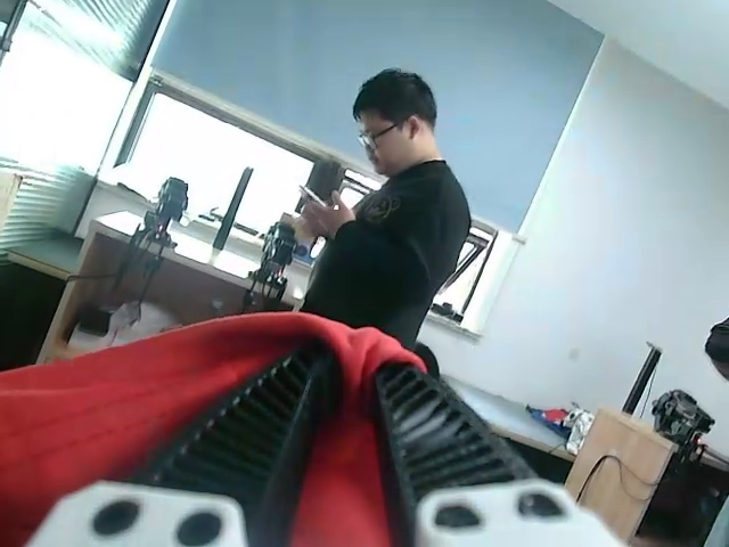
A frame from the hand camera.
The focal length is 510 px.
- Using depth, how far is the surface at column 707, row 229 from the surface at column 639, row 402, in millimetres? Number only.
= 1085
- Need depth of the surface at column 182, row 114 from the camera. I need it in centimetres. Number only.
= 214.1
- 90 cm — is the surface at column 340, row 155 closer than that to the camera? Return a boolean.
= false
